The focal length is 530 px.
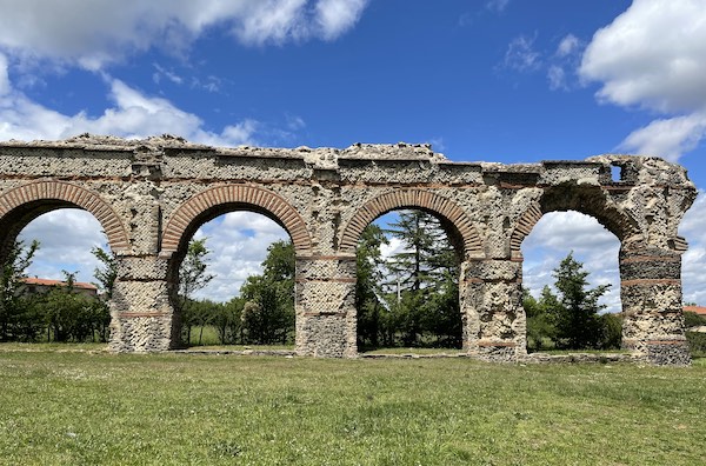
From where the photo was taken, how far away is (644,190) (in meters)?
13.5

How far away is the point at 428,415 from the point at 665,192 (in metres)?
11.1

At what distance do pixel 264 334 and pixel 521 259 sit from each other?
11184 millimetres

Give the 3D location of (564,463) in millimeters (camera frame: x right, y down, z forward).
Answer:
(1718, 1871, 4336)

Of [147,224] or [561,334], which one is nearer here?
[147,224]

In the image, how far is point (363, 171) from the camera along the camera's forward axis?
43.1ft

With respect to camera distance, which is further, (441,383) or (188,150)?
(188,150)

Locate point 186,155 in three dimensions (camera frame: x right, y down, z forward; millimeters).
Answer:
(-4016, -1859, 12859)

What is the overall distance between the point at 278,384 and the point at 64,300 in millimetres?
15770

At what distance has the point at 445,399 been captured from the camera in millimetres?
6746

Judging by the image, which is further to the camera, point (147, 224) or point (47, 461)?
point (147, 224)

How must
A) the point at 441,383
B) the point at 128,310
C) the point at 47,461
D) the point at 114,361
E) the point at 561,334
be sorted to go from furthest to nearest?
the point at 561,334 → the point at 128,310 → the point at 114,361 → the point at 441,383 → the point at 47,461

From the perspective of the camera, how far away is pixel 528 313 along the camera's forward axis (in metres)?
20.4

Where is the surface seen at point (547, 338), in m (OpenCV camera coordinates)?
(7.55, 4.08, 20.66)

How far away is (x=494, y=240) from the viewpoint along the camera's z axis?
42.7 ft

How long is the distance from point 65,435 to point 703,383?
32.6ft

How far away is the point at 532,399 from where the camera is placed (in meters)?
7.00

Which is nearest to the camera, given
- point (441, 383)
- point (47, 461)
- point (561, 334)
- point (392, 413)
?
point (47, 461)

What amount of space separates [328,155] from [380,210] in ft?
6.17

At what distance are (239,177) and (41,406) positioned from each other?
795cm

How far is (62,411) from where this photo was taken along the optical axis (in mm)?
5418

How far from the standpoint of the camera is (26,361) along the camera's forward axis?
996 cm

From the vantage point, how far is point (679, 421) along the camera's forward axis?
6.04 metres
